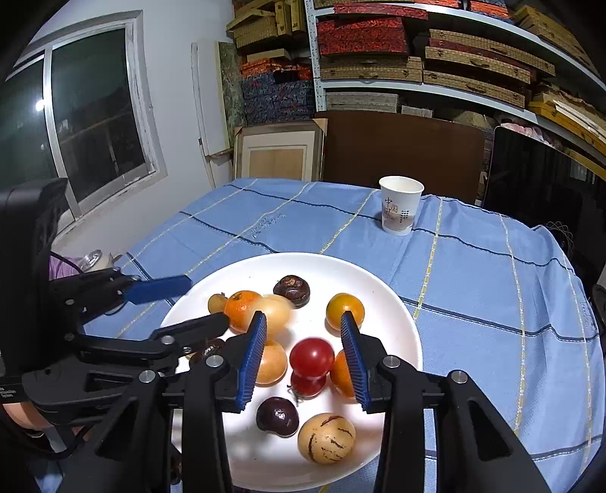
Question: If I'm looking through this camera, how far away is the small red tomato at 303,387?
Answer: roughly 6.5 inches

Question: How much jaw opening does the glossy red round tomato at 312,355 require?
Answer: roughly 1.3 inches

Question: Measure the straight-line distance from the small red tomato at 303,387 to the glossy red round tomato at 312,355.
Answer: roughly 1.5 inches

